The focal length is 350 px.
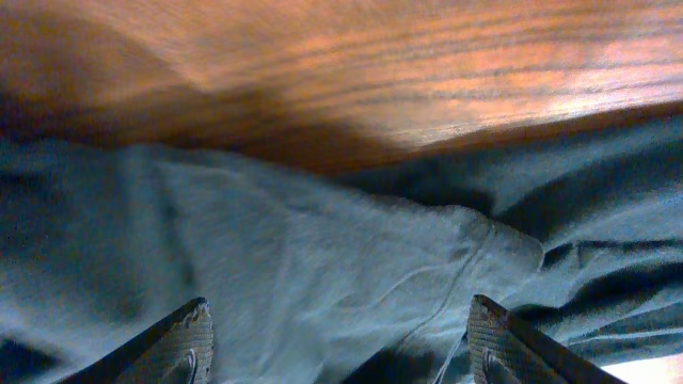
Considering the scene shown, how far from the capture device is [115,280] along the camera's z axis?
153mm

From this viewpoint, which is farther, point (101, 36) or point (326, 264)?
point (326, 264)

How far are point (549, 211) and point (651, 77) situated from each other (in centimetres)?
7.1

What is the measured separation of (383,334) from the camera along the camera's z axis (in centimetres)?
19.2

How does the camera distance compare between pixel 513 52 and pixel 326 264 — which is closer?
pixel 513 52

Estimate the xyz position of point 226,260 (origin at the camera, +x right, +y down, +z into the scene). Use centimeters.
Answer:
(-5.5, 3.2, 16.4)

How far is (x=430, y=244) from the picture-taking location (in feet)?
0.530

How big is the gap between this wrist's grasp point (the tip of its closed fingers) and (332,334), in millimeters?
103

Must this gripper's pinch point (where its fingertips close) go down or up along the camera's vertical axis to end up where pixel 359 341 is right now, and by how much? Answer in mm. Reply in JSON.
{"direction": "down", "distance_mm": 50}

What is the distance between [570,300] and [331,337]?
0.437 feet

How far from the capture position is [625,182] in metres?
0.162

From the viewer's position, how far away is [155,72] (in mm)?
136

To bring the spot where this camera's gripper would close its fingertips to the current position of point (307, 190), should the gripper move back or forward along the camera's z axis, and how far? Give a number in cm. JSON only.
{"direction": "forward", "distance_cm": 5.6}

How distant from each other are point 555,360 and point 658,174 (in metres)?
0.154

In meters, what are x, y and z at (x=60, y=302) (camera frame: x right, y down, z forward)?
(-0.119, 0.046, 0.145)

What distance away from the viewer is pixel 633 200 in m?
0.161

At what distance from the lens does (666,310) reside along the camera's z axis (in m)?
0.193

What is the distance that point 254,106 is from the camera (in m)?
0.144

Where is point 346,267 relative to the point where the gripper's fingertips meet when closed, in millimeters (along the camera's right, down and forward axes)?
(3, 3, 74)

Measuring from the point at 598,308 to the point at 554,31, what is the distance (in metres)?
0.148

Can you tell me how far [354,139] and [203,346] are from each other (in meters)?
0.099

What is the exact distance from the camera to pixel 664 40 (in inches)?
5.68

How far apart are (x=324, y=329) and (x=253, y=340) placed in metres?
0.038

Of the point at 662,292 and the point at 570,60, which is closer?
the point at 570,60

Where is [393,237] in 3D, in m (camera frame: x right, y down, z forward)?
(0.023, 0.021, 0.161)
